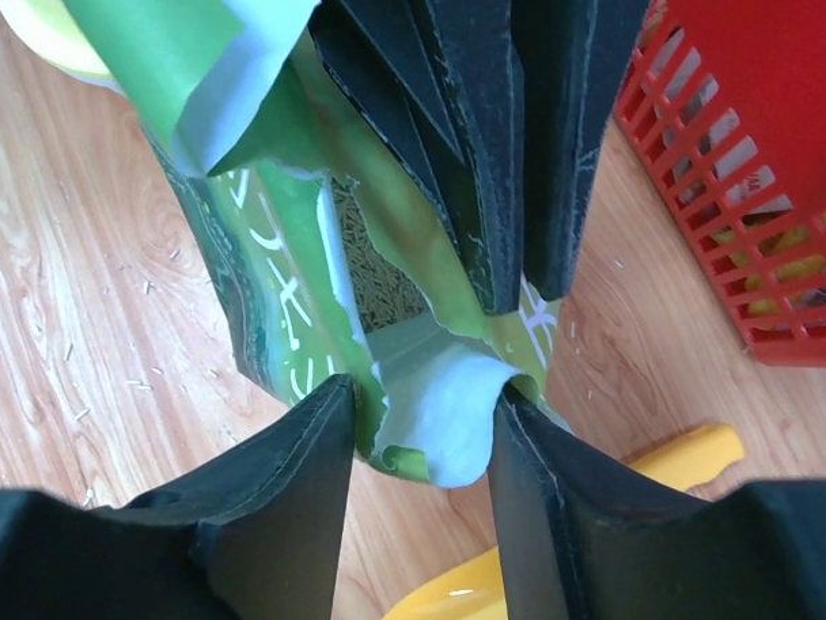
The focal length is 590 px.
How far is the green plastic bag at (347, 298) from where the picture was taken? 13.4 centimetres
In this picture, the green plastic bag at (347, 298) is left of the gripper or right? left
